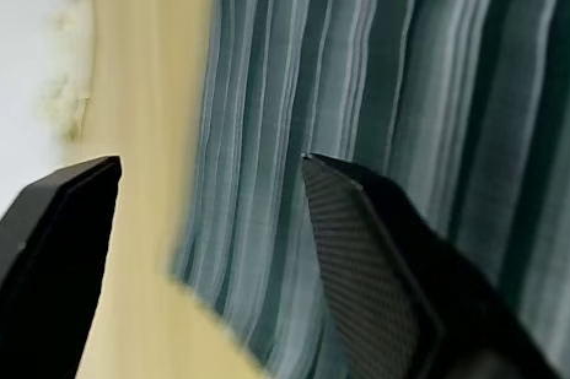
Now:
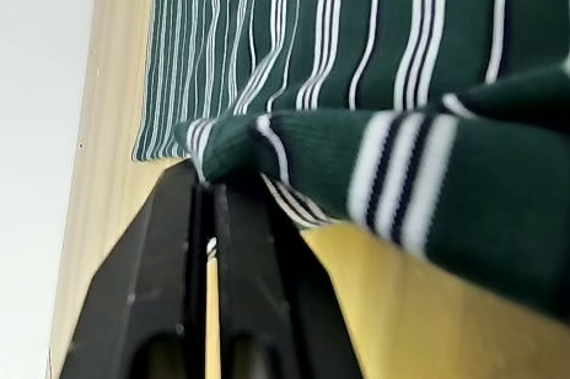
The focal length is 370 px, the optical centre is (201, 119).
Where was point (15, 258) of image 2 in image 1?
out of view
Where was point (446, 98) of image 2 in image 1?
moved
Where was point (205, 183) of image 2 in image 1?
on the gripper
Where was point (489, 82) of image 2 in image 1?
moved
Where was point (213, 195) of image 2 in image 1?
on the gripper
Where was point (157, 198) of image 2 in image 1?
on the gripper
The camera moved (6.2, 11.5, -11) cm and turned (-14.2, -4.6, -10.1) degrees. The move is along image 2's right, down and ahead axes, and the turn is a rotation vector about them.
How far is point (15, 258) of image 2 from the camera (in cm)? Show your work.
Same point in image 1: out of view, so can't triangulate
Estimated depth ≈ 61.3 cm
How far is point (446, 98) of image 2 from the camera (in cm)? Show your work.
Same point in image 1: it moved, so can't triangulate
Estimated depth ≈ 9.0 cm
